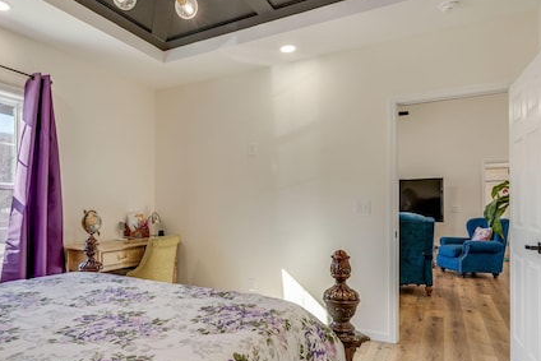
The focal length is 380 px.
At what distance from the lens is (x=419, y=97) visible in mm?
3293

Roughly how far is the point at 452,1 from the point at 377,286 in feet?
6.92

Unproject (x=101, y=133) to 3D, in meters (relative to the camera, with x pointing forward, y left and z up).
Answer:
(3.61, 1.65, 0.46)

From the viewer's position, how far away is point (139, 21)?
318 centimetres

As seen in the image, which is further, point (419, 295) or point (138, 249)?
point (419, 295)

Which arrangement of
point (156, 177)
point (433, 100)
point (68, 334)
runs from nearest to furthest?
1. point (68, 334)
2. point (433, 100)
3. point (156, 177)

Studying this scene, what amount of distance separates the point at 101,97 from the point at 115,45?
659 mm

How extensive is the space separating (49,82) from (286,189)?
2.23 m

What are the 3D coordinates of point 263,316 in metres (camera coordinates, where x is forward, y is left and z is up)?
(1.30, 0.03, -0.47)

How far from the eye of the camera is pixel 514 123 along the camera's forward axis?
2.82m

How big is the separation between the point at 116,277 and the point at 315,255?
197 centimetres

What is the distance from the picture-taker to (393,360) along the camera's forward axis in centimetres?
281

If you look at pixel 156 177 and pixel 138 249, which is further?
pixel 156 177

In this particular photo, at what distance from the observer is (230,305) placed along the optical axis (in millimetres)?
1447

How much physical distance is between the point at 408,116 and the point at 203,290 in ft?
24.8

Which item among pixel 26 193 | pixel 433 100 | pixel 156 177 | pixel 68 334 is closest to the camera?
pixel 68 334

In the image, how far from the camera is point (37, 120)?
9.44 feet

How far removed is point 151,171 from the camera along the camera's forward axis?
4.25 metres

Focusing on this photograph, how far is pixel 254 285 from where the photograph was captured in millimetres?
3722

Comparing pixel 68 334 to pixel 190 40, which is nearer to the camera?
pixel 68 334

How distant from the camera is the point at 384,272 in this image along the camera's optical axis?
3.23 m

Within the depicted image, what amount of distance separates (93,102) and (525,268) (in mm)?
3620

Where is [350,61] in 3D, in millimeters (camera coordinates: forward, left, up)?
(3515, -655, 1000)
